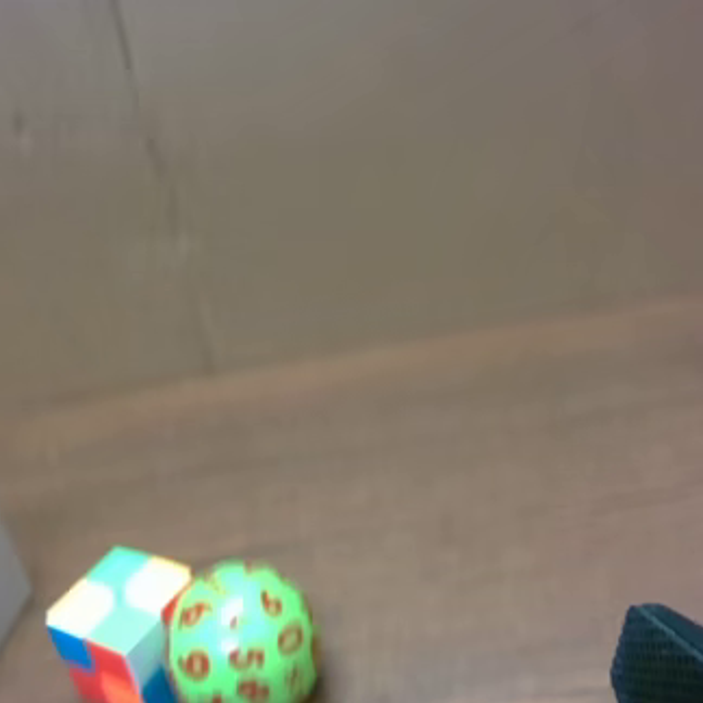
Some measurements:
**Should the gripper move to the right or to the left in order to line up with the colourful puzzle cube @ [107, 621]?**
left

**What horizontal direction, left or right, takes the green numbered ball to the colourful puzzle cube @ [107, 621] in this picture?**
left

